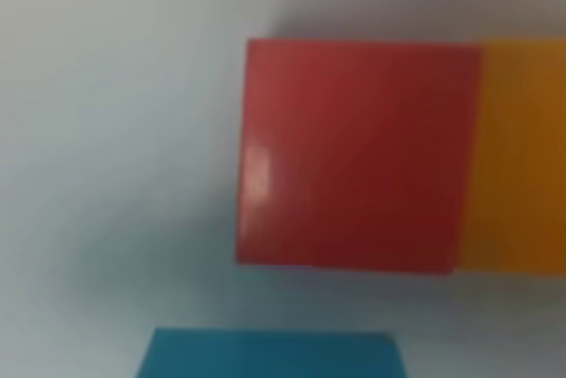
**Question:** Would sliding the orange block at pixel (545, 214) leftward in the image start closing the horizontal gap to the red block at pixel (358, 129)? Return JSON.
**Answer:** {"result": "yes"}

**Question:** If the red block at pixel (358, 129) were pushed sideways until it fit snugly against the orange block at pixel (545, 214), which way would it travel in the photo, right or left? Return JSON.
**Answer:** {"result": "right"}

